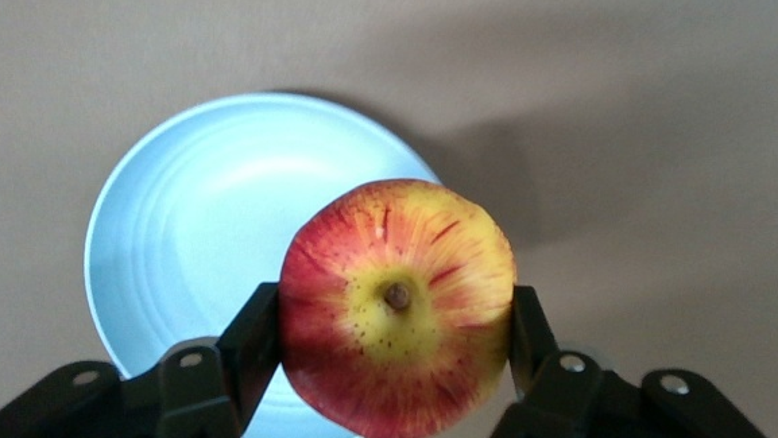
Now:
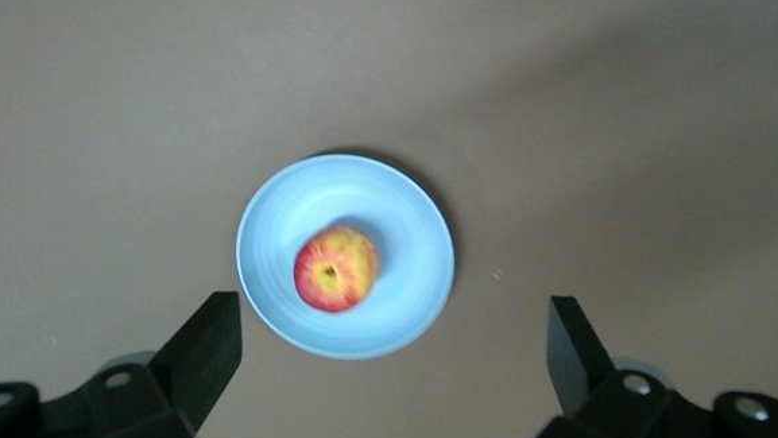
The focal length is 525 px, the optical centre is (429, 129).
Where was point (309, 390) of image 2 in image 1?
out of view
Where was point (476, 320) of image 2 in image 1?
[473, 417]
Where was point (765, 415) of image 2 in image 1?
on the gripper
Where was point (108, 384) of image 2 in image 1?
on the gripper
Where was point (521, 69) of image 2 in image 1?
[652, 23]
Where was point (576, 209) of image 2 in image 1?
[677, 275]
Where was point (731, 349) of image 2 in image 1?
out of view
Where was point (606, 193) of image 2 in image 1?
[731, 258]
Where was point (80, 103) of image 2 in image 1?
out of view
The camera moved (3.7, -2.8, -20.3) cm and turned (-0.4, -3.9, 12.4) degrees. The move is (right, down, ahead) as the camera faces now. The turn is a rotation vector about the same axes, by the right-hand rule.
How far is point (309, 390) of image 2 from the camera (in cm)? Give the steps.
Same point in image 1: out of view, so can't triangulate
Depth ≈ 53.2 cm
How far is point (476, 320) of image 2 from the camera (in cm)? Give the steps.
Same point in image 1: (473, 417)
Lens distortion: small
With the camera's turn undone = (473, 417) rotated by (0.4, 3.9, -12.4) degrees = (570, 396)
Parallax in x = 570 - 476 = 94 px
Pixels from centre = 570 - 429 = 141 px
Depth = (focal length * move right - pixels from centre * move ahead) / parallax = (525 * 3.7 - 141 * (-20.3)) / 94 = (1942.5 - (-2862.3)) / 94 = 4804.8 / 94 = 51.1 cm
